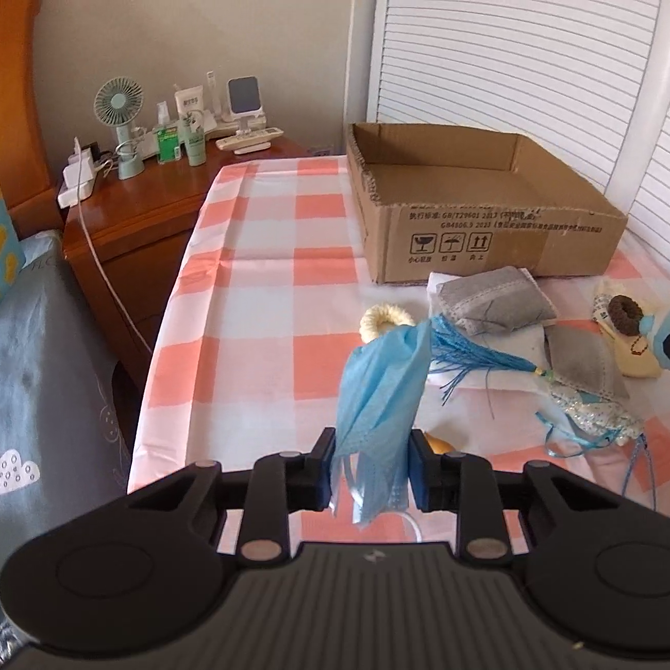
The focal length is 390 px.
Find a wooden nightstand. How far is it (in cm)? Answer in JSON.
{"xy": [139, 219], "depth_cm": 50.3}
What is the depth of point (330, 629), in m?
0.04
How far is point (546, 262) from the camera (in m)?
0.33
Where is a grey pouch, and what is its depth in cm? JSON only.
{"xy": [497, 301], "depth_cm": 29.3}
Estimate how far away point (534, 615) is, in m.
0.04
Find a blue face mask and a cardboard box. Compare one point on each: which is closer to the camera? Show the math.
Blue face mask: at (385, 373), depth ≈ 13.3 cm
Cardboard box: at (425, 205), depth ≈ 27.1 cm
Compare the depths: 13.3 < 27.1
Closer to the camera: blue face mask
